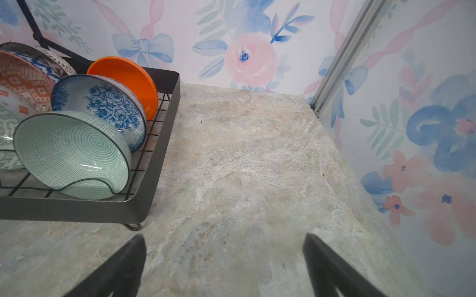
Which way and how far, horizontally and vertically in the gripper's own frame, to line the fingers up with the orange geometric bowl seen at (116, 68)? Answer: left: 19 cm; up: 8 cm
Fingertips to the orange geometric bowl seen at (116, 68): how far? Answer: 31 cm
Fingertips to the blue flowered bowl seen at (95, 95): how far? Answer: 29 cm
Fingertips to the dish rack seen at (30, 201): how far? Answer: 20 cm
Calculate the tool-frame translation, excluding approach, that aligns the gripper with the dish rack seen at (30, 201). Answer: left: 19 cm; down: 3 cm
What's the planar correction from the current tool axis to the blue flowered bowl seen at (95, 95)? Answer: left: 21 cm; up: 4 cm
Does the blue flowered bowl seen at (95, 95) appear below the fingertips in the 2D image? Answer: no
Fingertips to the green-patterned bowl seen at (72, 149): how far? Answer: 24 cm
